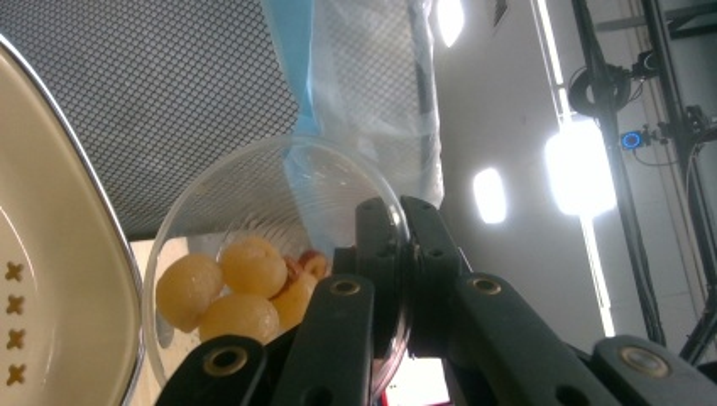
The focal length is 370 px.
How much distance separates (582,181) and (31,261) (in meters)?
2.134

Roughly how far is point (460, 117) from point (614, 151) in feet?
3.558

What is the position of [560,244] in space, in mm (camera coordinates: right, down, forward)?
(1145, 236, 2067)

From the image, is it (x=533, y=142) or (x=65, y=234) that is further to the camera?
(x=533, y=142)

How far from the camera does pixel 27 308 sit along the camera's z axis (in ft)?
0.410

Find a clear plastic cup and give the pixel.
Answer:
(279,229)

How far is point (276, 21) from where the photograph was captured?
6.25 inches

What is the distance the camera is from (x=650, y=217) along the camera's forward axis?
5.498 feet

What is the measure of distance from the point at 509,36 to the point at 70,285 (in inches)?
92.66

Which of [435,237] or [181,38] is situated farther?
[181,38]

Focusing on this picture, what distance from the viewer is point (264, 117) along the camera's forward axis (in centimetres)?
19.5

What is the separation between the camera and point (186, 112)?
0.191 metres

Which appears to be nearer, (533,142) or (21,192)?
(21,192)

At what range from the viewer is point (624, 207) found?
160.6cm

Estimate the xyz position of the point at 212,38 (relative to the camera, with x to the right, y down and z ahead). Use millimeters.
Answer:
(-72, -82, 182)

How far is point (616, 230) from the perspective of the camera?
175.3cm

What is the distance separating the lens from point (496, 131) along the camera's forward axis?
2305mm

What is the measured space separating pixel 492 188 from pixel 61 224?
254.1 centimetres
